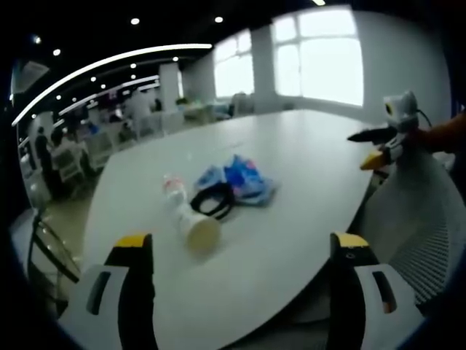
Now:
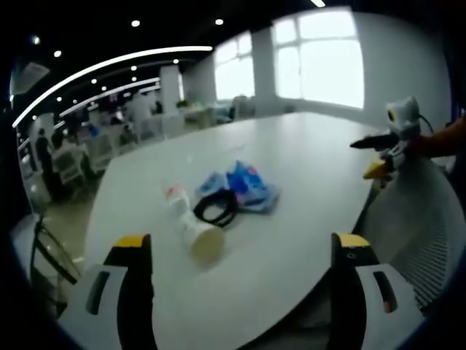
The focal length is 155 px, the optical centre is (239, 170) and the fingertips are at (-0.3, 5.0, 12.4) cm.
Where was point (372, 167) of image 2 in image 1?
[369, 158]
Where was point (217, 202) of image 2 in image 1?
[214, 195]
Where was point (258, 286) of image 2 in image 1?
[254, 280]
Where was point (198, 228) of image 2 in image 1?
[193, 219]
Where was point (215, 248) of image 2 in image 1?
[210, 240]
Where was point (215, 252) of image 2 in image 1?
[210, 244]
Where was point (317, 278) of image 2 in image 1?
[313, 273]
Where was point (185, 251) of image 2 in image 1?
[181, 243]
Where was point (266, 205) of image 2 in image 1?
[262, 198]
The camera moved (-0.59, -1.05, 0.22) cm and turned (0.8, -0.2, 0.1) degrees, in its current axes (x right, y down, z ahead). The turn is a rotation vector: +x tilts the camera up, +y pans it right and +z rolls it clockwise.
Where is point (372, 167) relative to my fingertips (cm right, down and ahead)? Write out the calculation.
In image 1: (369, 158)
Lens distortion: too large to triangulate
Estimated depth ≈ 18.8 cm
Right of the camera ≈ 22.3 cm
Down from the camera ≈ -0.6 cm
Offset = (right, down, depth) − fingertips = (22.3, -0.6, 18.8) − (-0.3, 5.0, 12.4) = (22.6, -5.6, 6.4) cm
Between the fingers? no
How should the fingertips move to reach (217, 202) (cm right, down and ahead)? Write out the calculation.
In image 1: (214, 195)
Lens distortion: small
Without the rotation = (214, 195) rotated by (-0.8, 0.2, -0.1) degrees = (215, 197)
Shift in y = 197 − 202 = -5 px, too small to triangulate
Estimated depth ≈ 38.3 cm
Right of the camera = (x − centre x) × depth / focal length = (217 − 239) × 38.3 / 155 = -5.4 cm
Down from the camera = (y − centre y) × depth / focal length = (202 − 170) × 38.3 / 155 = 7.9 cm
Offset = (right, down, depth) − fingertips = (-5.4, 7.9, 38.3) − (-0.3, 5.0, 12.4) = (-5.1, 2.9, 25.9) cm
Between the fingers? no
